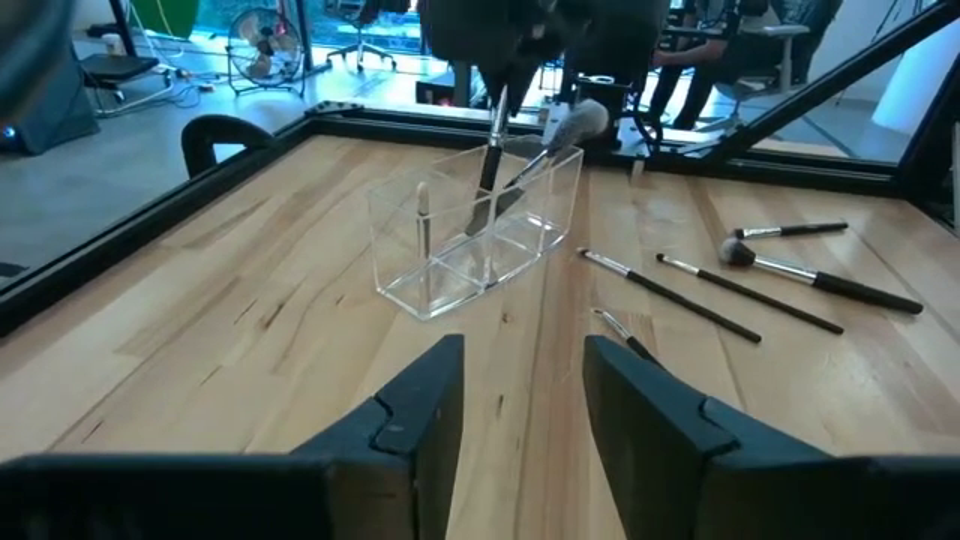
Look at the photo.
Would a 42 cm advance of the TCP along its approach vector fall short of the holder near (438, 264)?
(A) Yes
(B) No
(B)
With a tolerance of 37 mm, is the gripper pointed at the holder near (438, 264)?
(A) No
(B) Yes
(A)
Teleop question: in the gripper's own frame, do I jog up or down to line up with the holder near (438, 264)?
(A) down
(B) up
(A)
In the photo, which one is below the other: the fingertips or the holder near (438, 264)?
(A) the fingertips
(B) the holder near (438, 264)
(A)
